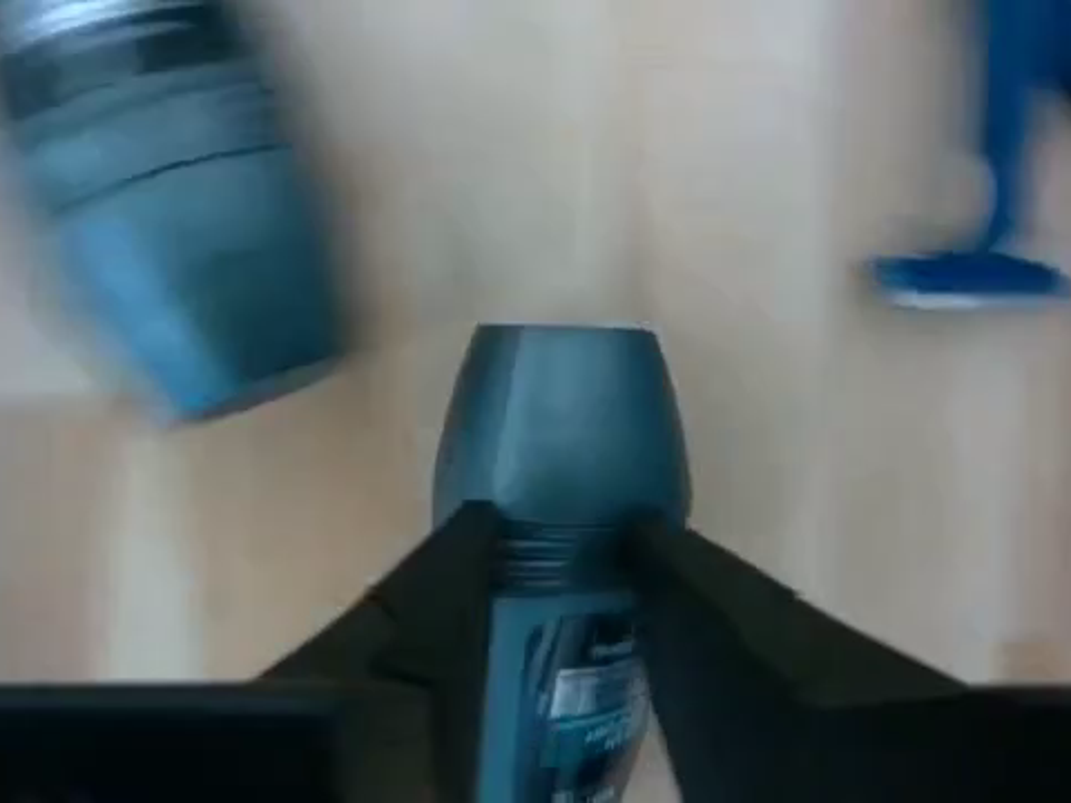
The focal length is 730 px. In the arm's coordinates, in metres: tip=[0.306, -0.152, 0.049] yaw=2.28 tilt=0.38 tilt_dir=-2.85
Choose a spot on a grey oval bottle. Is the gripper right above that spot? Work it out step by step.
Grey oval bottle: pixel (558, 447)
Going straight down, the gripper lands at: (561, 534)
Offset right in the picture ≈ -0.002 m
Offset up in the picture ≈ 0.014 m
Picture right, in the arm's axes = (cos(yaw), sin(yaw)) = (cos(2.28), sin(2.28)) = (-0.651, 0.759)
Picture up, in the arm's axes = (-sin(yaw), cos(yaw)) = (-0.759, -0.651)
Move = offset right × picture right + offset up × picture up = -0.002 × (-0.651, 0.759) + 0.014 × (-0.759, -0.651) = (-0.009, -0.011) m
New position = tip + move = (0.306, -0.152) + (-0.009, -0.011) = (0.297, -0.163) m
Distance to move = √((-0.009)² + (-0.011)²) = 0.014 m
Lined up (within 0.02 m)? 0.014 < 0.02, so yes
